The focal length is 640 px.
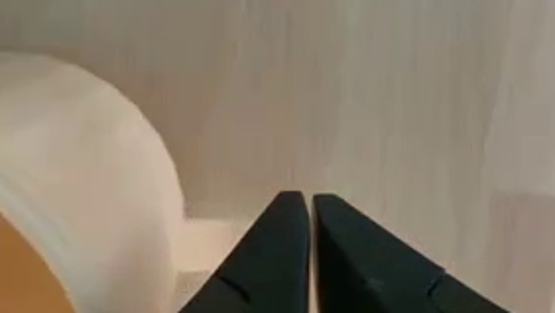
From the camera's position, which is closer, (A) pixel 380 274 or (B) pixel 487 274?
(A) pixel 380 274

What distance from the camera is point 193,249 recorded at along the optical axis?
18.1 cm

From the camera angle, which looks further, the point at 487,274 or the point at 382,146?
the point at 487,274

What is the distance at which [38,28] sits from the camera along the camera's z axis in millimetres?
167

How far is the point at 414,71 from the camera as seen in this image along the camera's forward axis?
0.170 m

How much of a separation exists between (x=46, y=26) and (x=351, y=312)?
12.1 centimetres

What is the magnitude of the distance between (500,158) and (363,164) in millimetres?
69

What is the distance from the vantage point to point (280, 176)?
0.579ft

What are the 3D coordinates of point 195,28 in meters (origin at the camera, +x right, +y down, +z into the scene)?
(-0.021, -0.034, 0.167)

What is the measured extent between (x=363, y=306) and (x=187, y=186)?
104 millimetres

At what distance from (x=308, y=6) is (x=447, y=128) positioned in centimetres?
5.0

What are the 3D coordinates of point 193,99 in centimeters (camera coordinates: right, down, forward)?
(-2.2, -1.5, 17.1)

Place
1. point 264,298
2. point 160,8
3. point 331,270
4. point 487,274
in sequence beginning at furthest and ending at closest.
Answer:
point 487,274, point 160,8, point 331,270, point 264,298

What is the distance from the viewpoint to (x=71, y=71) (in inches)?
6.49

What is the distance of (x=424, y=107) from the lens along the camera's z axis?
17.2 centimetres

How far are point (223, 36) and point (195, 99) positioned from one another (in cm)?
1.8

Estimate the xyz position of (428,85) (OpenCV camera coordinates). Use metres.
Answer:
(0.040, -0.019, 0.171)

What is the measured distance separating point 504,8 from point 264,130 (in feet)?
0.308

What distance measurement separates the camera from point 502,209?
22.4 cm

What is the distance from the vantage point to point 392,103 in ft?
0.563

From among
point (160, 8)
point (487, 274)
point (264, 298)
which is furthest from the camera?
point (487, 274)

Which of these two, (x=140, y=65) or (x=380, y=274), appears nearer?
(x=380, y=274)

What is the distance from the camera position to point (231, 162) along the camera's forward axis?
0.175 meters
